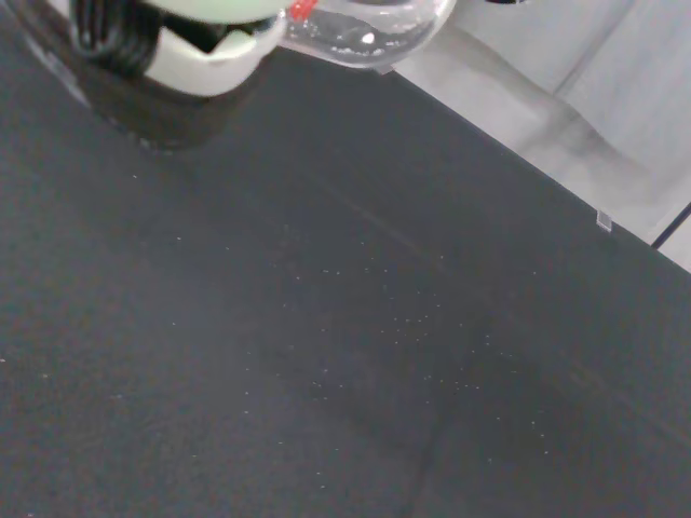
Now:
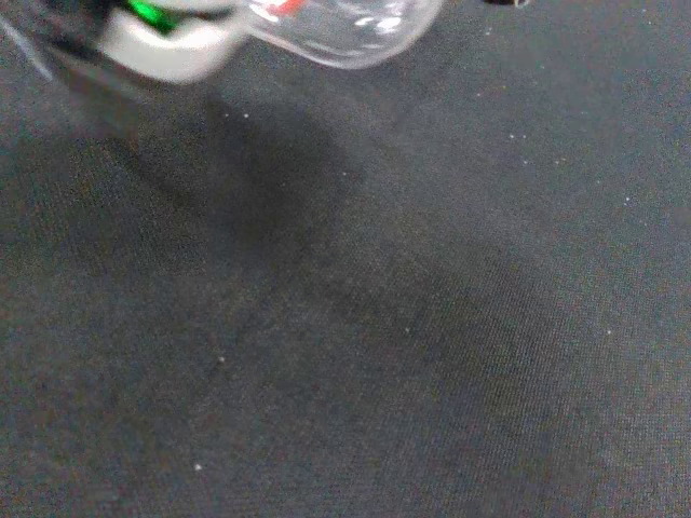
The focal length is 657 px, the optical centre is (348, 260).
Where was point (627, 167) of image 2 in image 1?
out of view
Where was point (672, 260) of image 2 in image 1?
out of view
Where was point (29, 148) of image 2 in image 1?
out of view
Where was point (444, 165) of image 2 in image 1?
out of view
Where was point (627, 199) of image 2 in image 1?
out of view
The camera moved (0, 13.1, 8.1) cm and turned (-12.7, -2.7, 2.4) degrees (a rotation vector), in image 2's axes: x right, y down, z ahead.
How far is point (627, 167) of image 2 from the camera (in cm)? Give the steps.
Same point in image 1: out of view, so can't triangulate
Estimated depth ≈ 20.8 cm
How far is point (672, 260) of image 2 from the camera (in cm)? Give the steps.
Same point in image 1: out of view, so can't triangulate
Estimated depth ≈ 18.6 cm
